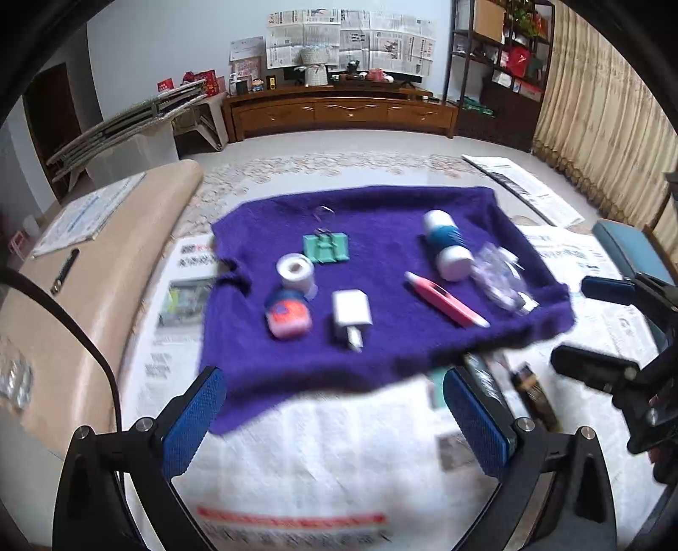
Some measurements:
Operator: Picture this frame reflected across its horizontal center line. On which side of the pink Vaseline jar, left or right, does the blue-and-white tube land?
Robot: right
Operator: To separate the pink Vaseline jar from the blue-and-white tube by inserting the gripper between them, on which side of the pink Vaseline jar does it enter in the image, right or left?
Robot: right
